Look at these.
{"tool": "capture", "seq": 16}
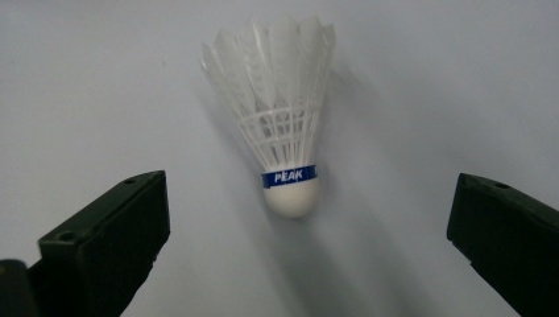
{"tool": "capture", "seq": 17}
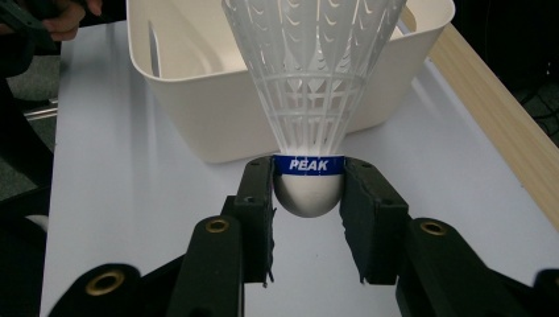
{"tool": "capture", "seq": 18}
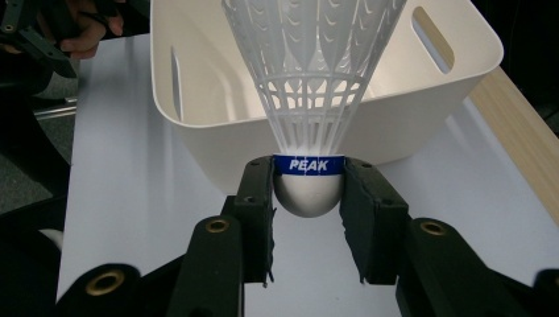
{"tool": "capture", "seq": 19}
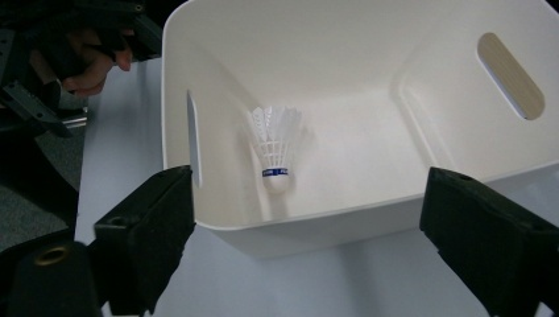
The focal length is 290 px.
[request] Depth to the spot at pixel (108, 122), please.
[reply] 34.8 cm.
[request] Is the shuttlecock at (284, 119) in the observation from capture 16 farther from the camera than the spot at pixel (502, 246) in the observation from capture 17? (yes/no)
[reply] No.
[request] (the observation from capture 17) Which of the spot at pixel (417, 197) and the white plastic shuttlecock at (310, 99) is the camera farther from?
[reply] The spot at pixel (417, 197).
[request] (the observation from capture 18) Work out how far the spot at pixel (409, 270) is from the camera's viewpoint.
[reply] 6.8 cm.
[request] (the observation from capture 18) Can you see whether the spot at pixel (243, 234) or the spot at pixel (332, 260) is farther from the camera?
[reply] The spot at pixel (332, 260).
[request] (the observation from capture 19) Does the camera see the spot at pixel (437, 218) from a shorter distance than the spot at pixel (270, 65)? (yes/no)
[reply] Yes.
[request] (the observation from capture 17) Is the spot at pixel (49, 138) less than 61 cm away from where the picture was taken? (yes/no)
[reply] No.
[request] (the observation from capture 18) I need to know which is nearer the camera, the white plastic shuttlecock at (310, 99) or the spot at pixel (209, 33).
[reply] The white plastic shuttlecock at (310, 99).
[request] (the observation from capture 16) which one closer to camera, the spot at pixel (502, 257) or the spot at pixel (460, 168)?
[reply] The spot at pixel (502, 257).
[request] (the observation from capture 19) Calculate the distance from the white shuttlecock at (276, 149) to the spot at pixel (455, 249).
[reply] 21.0 cm.
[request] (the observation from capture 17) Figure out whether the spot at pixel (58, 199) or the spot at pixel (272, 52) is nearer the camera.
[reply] The spot at pixel (272, 52).
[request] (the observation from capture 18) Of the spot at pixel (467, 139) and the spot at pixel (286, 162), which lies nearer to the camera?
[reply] The spot at pixel (286, 162).
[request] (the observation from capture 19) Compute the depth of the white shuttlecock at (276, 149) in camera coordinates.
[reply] 28.3 cm.
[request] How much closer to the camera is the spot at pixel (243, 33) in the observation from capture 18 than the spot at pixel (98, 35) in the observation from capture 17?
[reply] 34.2 cm.
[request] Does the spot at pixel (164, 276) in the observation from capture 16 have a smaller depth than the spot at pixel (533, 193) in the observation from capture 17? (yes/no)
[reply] Yes.
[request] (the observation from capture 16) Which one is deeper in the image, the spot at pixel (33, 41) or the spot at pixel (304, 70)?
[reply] The spot at pixel (33, 41).
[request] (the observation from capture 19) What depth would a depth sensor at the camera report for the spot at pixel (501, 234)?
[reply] 6.8 cm.
